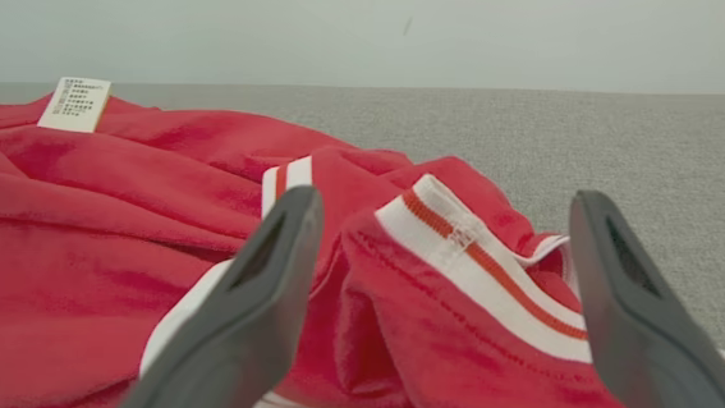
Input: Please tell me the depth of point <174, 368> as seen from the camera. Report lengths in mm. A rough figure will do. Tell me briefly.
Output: Roughly 78 mm.
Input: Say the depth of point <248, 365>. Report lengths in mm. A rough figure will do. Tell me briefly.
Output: Roughly 84 mm from the viewpoint.
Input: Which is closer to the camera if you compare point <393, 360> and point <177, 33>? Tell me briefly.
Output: Point <393, 360> is closer to the camera.
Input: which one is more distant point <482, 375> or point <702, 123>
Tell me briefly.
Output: That would be point <702, 123>.
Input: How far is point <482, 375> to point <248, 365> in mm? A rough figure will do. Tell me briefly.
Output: The distance is about 79 mm.
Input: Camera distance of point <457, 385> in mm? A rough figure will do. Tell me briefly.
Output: The depth is 147 mm.
